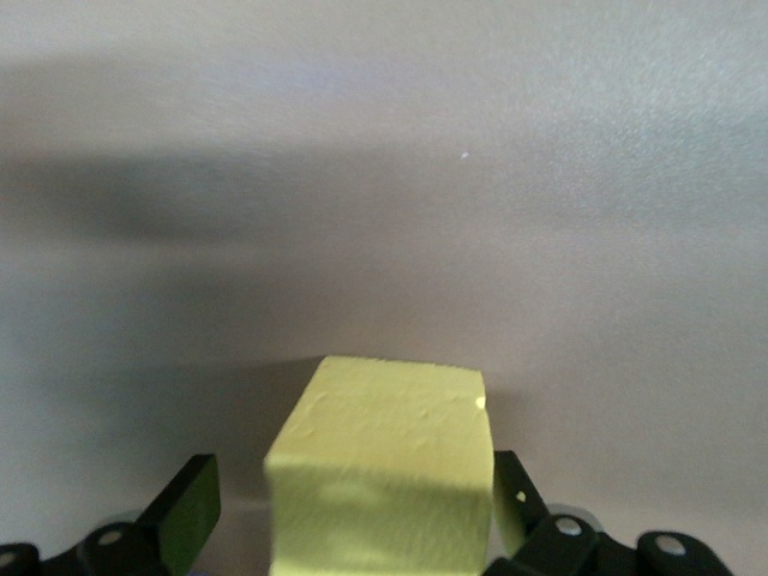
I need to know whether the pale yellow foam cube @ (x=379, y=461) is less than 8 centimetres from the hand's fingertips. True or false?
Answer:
true
